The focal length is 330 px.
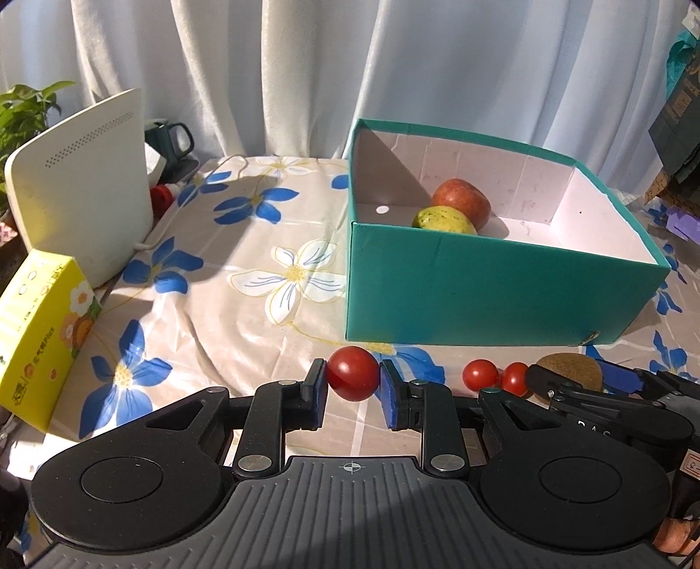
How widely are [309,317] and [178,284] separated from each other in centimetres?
13.3

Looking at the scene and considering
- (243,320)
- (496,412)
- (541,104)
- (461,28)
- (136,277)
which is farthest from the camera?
(541,104)

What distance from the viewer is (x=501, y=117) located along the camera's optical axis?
437mm

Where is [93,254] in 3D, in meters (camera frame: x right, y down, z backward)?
(-0.267, -0.036, -0.262)

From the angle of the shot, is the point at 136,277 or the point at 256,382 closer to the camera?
the point at 256,382

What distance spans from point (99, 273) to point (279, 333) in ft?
0.727

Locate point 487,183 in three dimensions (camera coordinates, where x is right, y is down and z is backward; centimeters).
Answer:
(16.7, -12.9, -36.0)

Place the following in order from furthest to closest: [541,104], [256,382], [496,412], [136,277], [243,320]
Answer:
[541,104] > [136,277] > [243,320] > [256,382] > [496,412]

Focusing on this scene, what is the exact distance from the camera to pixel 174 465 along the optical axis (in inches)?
2.12

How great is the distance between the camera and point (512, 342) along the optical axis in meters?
0.248

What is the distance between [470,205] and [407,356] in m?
0.175

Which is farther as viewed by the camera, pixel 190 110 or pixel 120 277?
pixel 190 110

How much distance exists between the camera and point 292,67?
358mm

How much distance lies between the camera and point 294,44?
0.333 metres

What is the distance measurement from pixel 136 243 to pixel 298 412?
1.090 ft

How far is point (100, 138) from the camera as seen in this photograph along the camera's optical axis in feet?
0.760

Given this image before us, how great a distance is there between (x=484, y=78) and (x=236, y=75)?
373mm

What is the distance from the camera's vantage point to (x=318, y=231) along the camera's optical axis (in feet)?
1.125

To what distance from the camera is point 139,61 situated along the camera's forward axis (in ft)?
1.093

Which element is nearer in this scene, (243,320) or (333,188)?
(243,320)

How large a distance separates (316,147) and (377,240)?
0.350 meters

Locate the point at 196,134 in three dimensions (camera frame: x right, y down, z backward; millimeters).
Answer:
(-252, -254, -452)

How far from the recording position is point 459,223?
27.6cm
